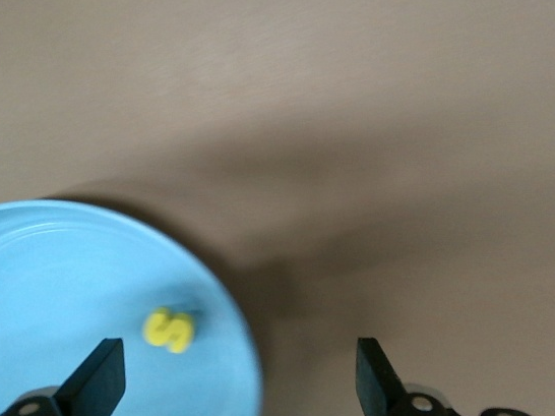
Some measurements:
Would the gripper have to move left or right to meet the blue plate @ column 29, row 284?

Left, that's it.

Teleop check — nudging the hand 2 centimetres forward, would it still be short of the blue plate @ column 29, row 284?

Yes.

